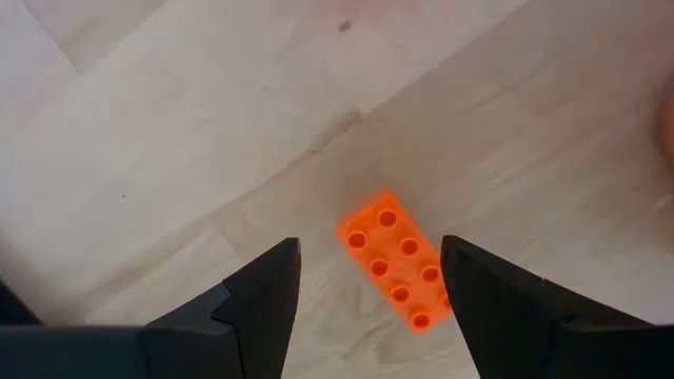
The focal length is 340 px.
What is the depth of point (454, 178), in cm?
16.2
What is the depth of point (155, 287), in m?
0.18
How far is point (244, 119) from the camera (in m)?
0.16
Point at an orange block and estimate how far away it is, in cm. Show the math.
Pixel: (397, 259)
Opposite edges: (359, 207), (442, 319)
Span in pixels = √((442 − 359)² + (319 − 207)²) = 139 px
Actual span ≈ 6.4 cm
Depth = focal length × actual span / span in pixels = 340 × 6.4 / 139 = 15.7 cm
